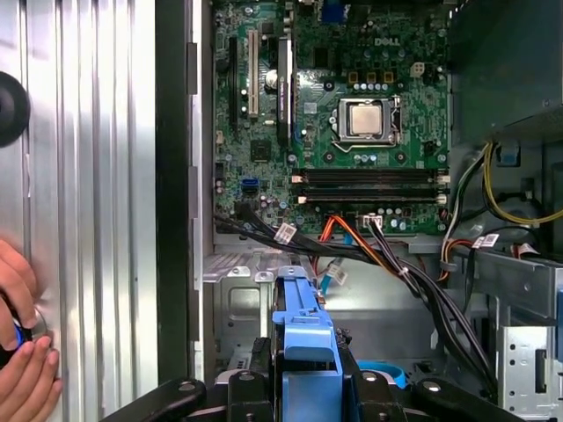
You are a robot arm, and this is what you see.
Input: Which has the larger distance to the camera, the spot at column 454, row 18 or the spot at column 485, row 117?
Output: The farther one is the spot at column 454, row 18.
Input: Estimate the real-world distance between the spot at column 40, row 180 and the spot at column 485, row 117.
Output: Just about 45.9 cm.
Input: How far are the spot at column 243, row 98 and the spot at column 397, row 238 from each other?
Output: Straight line: 22.0 cm.
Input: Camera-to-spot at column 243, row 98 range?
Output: Somewhere near 35.7 cm.
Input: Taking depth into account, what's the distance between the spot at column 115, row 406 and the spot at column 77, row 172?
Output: I'd say 26.6 cm.
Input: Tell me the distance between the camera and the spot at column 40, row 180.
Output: Close to 38.3 cm.
